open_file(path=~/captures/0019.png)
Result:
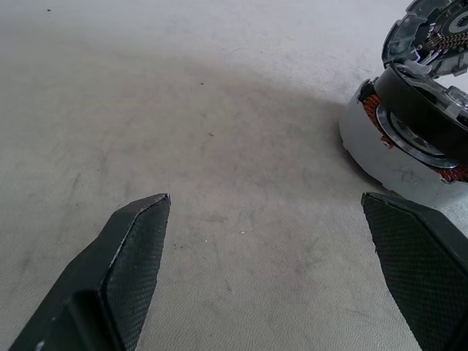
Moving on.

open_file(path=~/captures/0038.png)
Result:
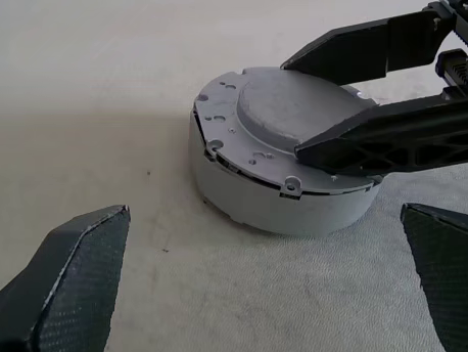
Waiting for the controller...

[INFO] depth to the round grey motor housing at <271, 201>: 0.164 metres.
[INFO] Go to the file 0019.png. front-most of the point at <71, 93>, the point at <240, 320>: The point at <240, 320>.
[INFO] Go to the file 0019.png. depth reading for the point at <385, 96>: 0.154 metres.
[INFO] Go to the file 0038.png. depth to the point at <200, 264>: 0.164 metres.
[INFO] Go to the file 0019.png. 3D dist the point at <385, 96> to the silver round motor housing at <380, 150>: 0.030 metres.
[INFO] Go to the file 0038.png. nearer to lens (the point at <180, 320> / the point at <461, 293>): The point at <461, 293>.
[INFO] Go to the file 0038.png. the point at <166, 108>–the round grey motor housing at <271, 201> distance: 0.109 metres.
